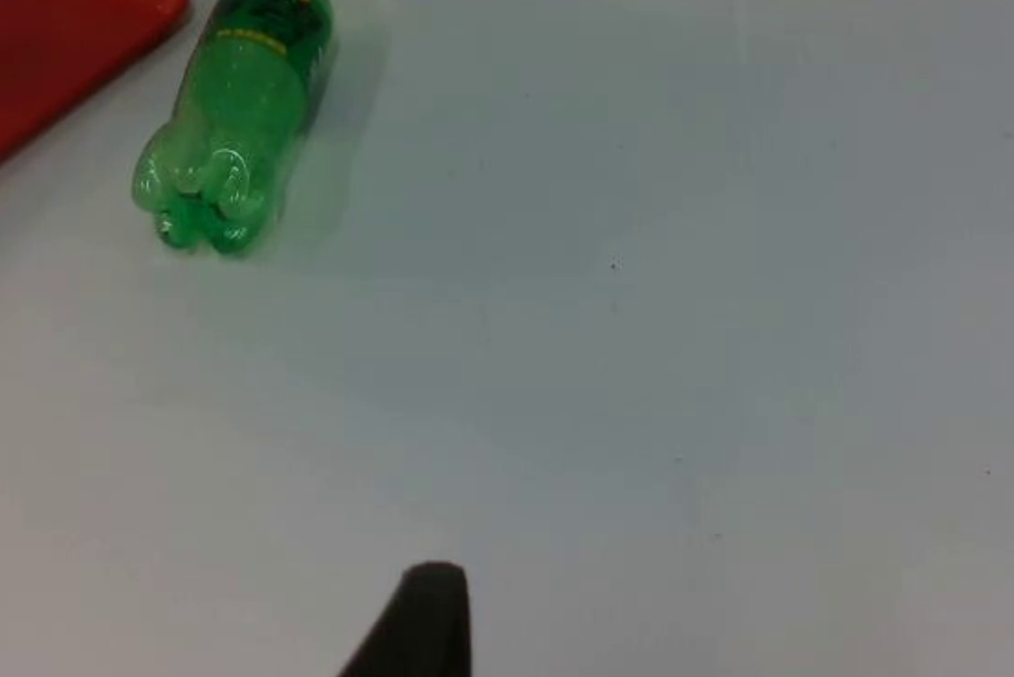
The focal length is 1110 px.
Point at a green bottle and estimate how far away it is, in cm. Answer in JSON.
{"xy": [213, 169], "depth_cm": 50.6}
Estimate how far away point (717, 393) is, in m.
0.477
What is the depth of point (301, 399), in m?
0.478
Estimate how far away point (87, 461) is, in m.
0.460
